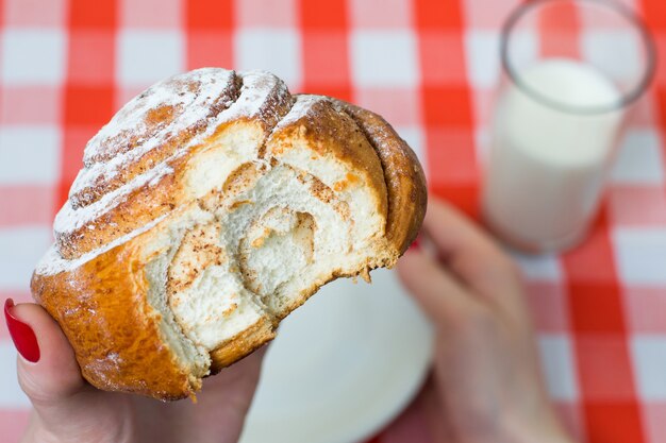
Camera distance of the bitten pastry?
1) 22 centimeters
2) 49 centimeters
3) 33 centimeters
4) 15 centimeters
3
